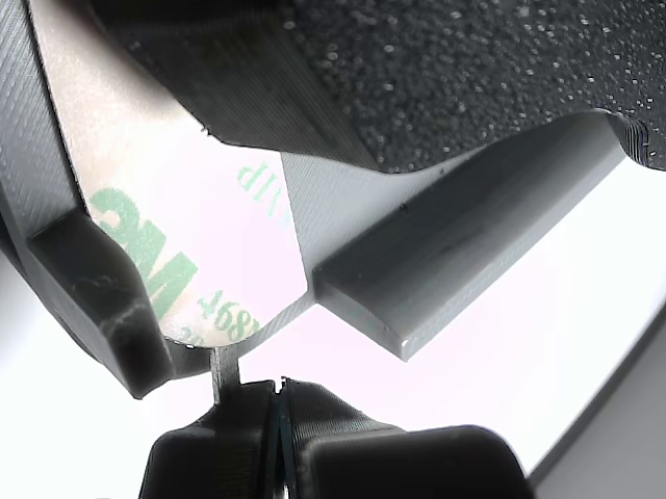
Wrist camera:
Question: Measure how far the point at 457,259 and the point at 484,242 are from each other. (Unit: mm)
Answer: 7 millimeters

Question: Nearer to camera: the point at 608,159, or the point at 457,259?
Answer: the point at 457,259

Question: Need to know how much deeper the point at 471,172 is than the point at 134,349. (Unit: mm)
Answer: 73 millimeters

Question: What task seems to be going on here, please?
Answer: The gripper seems to be working close to a thin tab at the edge of a pale printed backing, perhaps to peel it off.

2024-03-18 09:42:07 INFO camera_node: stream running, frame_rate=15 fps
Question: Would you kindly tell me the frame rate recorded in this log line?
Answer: 15 fps

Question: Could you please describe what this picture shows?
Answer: It is a close-up of dark gray and black plastic-looking parts, one with a pale backing printed with green lettering, above a bright white surface, with dark gripper fingers at the bottom edge.

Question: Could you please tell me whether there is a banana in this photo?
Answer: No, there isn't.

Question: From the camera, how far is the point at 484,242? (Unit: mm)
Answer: 132 millimeters

